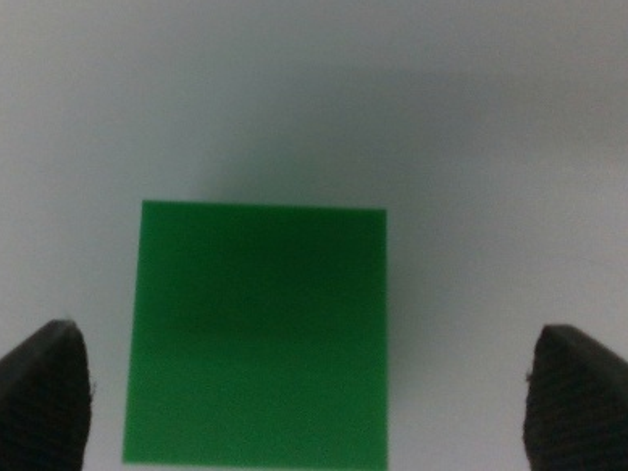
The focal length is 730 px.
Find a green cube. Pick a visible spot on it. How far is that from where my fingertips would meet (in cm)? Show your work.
Where the fingertips would meet: at (302, 381), depth ~ 11.9 cm
Green cube: at (260, 329), depth ~ 14.2 cm
Ahead = object depth - fingertip depth = 14.2 - 11.9 = 2.3 cm
Right of the fingertips ~ -0.7 cm
Down from the fingertips ~ -0.4 cm
Total distance = sqrt(ahead**2 + right**2 + down**2) = sqrt(2.3**2 + (-0.7)**2 + (-0.4)**2) = 2.4 cm
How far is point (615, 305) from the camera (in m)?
0.187
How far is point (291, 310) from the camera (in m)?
0.143
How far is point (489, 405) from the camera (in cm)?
18.2
